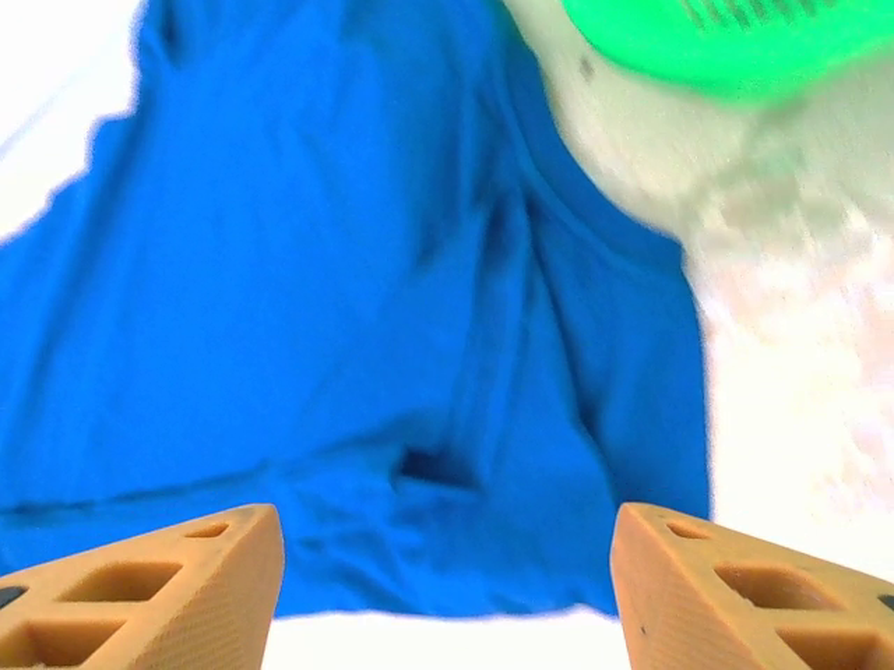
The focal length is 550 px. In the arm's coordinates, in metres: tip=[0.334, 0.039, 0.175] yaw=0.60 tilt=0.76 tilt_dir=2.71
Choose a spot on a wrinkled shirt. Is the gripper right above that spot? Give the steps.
Wrinkled shirt: at (365, 321)
Going straight down, the gripper lands at: (614, 464)
Error right in the image ~ -0.124 m
Error up in the image ~ 0.070 m
Image right, in the arm's axes = (cos(yaw), sin(yaw)) = (cos(0.60), sin(0.60)) = (0.825, 0.565)
Image up, in the arm's axes = (-sin(yaw), cos(yaw)) = (-0.565, 0.825)
Move = error right * image right + error up * image up = -0.124 * (0.825, 0.565) + 0.070 * (-0.565, 0.825) = (-0.142, -0.012) m
New position = tip + move = (0.334, 0.039) + (-0.142, -0.012) = (0.192, 0.027) m
Length of the move = sqrt((-0.142)**2 + (-0.012)**2) = 0.143 m
Lined up (within 0.02 m)? 0.143 >= 0.02, so no
